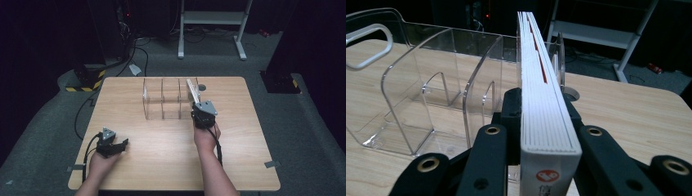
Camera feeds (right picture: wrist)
**Question:** Please tell me the depth of the slim white ribbed-edged book located at (542,101) as seen from the camera. Report lengths in mm.
**Answer:** 79 millimetres

**Question:** Pixel (495,46) — depth (mm)?
**Answer:** 219 millimetres

**Question:** I need to know: is pixel (647,127) over 200 millimetres from the camera?
**Answer:** yes

**Question:** Give me the direct distance from the slim white ribbed-edged book located at (542,101) to pixel (647,127). Report lengths in mm.
**Answer:** 318 millimetres

**Question:** Please report the distance between the lens and pixel (507,109). Report lengths in mm.
**Answer:** 87 millimetres

